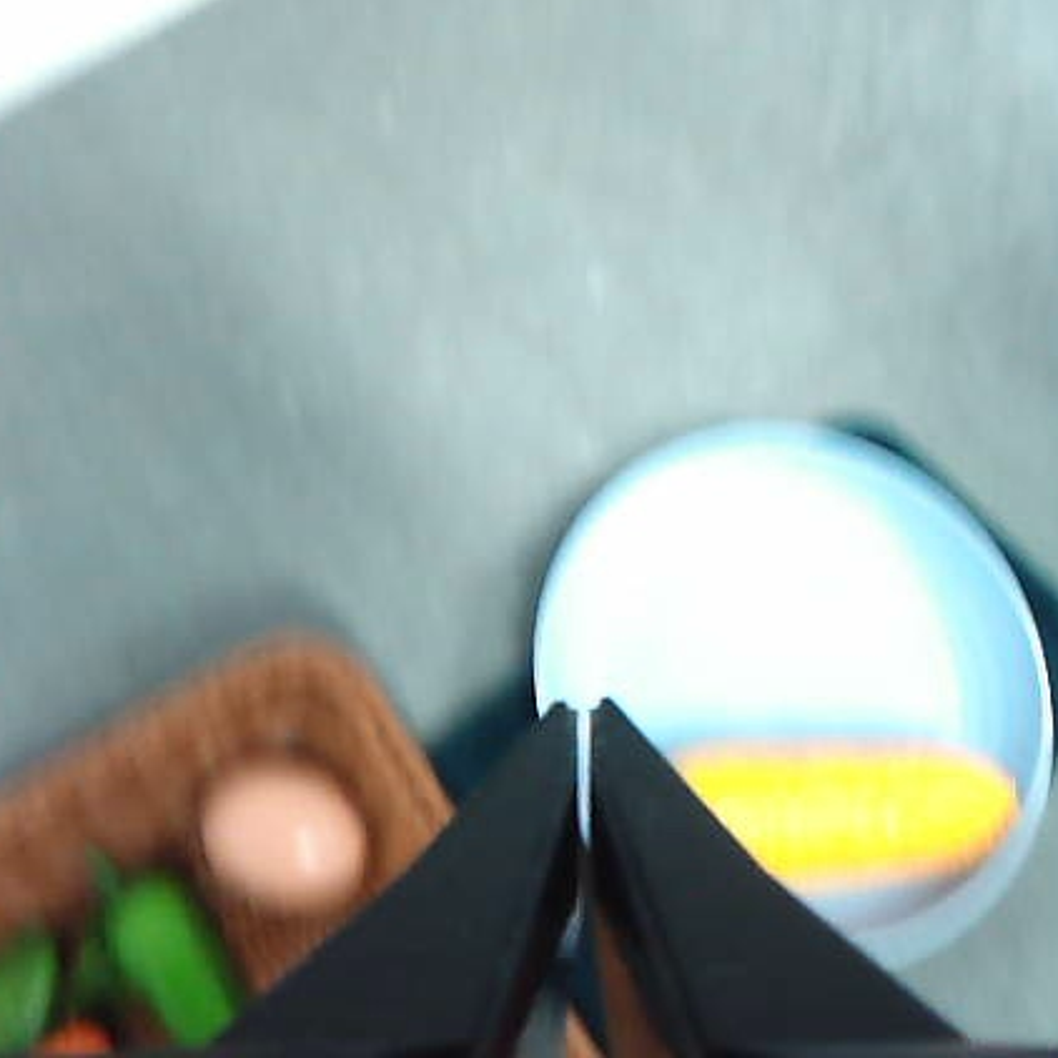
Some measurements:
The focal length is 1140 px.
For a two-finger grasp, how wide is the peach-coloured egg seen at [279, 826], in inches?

Around 2.2 in across.

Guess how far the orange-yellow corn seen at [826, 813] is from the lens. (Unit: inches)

About 16.5 in.

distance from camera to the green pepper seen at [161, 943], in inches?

I'd say 15.1 in.

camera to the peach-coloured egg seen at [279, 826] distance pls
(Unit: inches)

15.5 in, roughly.

